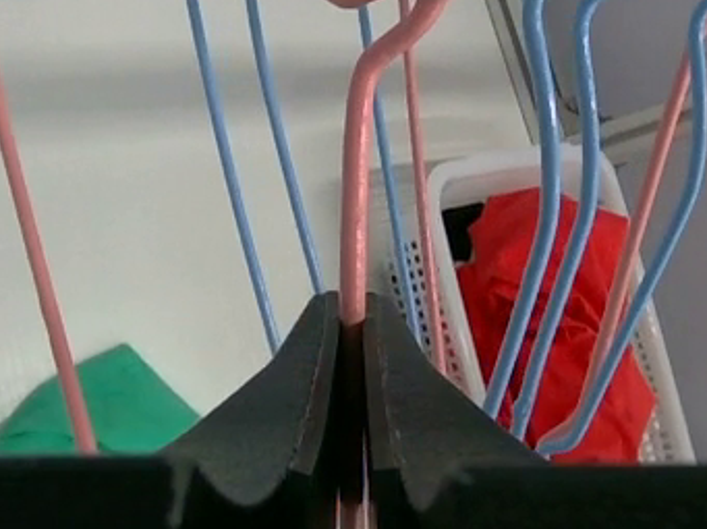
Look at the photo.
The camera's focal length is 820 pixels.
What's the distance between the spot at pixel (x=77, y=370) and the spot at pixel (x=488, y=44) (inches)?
~21.7in
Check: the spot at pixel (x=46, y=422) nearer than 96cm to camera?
Yes
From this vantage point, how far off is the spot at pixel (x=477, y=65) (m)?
~0.826m
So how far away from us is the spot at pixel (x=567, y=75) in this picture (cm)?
~87.8cm
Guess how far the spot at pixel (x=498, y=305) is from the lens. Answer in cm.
~62.5cm
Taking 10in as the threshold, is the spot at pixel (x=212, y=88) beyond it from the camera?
Yes
